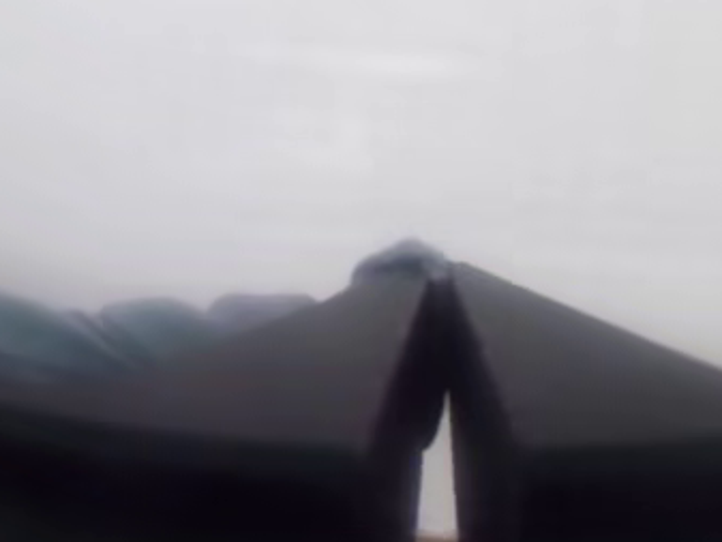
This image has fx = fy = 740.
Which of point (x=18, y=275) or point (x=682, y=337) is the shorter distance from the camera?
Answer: Point (x=682, y=337).
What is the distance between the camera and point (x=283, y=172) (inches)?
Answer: 25.0 inches.
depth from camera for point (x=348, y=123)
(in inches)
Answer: 23.6 inches.
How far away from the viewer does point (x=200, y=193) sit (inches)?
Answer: 26.1 inches.
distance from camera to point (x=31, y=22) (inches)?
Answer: 24.0 inches.
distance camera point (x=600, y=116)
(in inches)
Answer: 21.8 inches.
